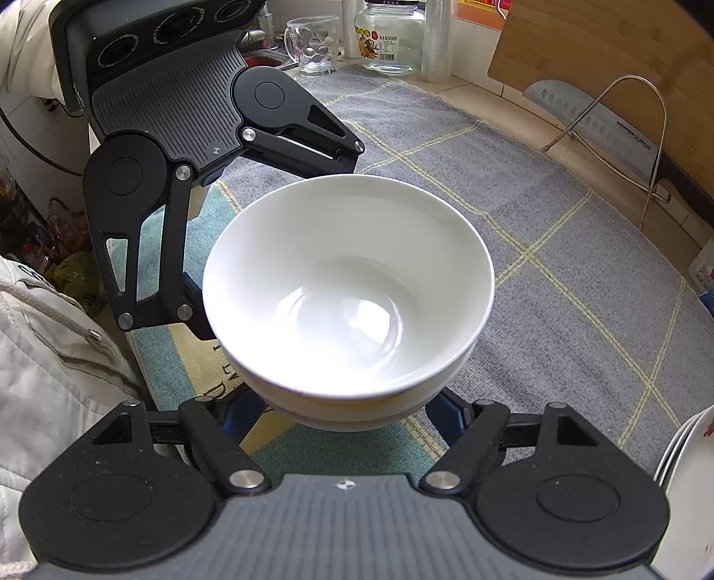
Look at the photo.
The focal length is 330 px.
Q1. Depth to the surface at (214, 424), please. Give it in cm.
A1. 7.8 cm

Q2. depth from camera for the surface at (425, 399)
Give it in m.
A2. 0.096 m

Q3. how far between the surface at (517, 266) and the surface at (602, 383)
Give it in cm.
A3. 10.9 cm

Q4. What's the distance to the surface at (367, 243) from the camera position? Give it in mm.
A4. 153 mm

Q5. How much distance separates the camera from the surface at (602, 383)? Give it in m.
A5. 0.174 m

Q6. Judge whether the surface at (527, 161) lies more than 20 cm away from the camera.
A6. Yes

